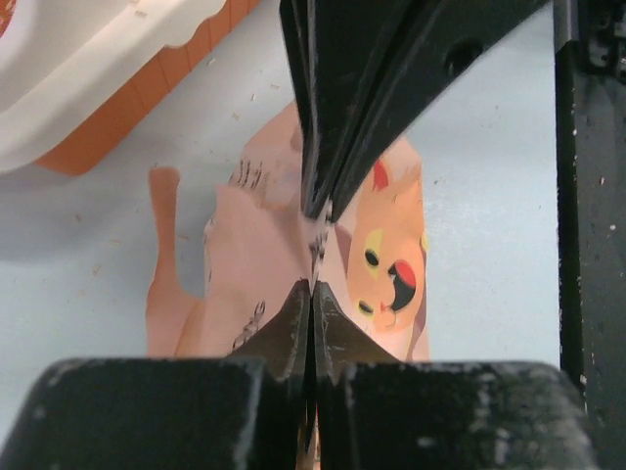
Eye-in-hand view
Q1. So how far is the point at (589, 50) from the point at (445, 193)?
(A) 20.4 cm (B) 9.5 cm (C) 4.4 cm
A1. (A)

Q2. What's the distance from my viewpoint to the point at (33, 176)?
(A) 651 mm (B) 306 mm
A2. (B)

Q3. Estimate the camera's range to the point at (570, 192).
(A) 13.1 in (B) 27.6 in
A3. (A)

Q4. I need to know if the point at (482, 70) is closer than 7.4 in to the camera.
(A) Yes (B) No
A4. (B)

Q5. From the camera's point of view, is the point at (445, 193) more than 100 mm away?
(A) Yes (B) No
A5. (A)

